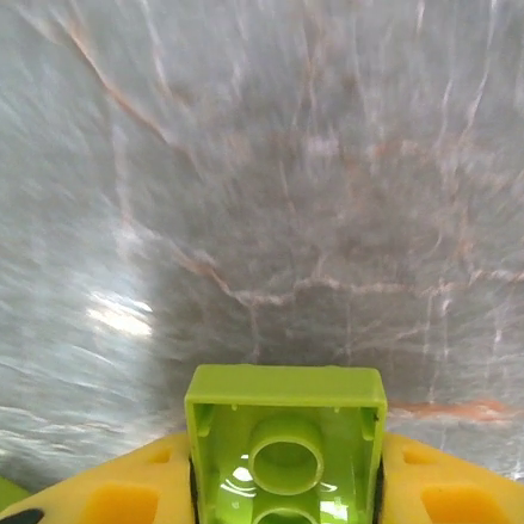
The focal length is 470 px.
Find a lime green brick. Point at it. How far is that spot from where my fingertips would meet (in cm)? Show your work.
Where the fingertips would meet: pixel (293, 458), depth: about 9.3 cm
Lime green brick: pixel (284, 436), depth: about 8.0 cm
Ahead = object depth - fingertip depth = 8.0 - 9.3 = -1.3 cm
Right of the fingertips: about -0.2 cm
Down from the fingertips: about -0.9 cm
Total distance = sqrt(ahead^2 + right^2 + down^2) = sqrt((-1.3)^2 + (-0.2)^2 + (-0.9)^2) = 1.6 cm
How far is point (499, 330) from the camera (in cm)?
9.6
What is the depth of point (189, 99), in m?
0.080
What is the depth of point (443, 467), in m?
0.076
